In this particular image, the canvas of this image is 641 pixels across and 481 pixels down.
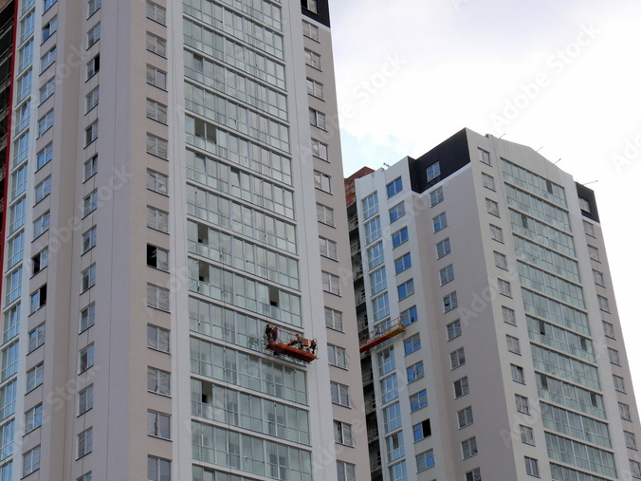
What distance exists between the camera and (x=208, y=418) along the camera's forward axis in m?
69.9

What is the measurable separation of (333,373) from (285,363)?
425cm

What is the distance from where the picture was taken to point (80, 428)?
68692 mm

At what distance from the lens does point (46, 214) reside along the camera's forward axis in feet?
257

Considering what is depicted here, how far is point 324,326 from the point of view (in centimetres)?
7965

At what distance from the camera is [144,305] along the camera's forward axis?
69975 millimetres

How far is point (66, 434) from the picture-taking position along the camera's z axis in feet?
228

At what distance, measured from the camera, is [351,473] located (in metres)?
75.4

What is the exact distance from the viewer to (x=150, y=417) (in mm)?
66838

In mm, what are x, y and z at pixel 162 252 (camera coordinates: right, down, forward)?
(-9899, 772, 73170)

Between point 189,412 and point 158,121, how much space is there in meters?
20.3

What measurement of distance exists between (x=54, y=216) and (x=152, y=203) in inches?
303

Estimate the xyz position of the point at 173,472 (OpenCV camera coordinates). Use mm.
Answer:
(-8361, 13178, 66022)

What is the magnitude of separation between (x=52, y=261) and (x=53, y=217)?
3.54 metres

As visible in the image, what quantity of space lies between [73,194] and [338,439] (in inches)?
948

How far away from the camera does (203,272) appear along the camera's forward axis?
246 feet

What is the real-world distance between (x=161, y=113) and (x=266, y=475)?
25.2 meters

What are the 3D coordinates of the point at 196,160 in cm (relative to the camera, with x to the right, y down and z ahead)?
(-834, -537, 7881)
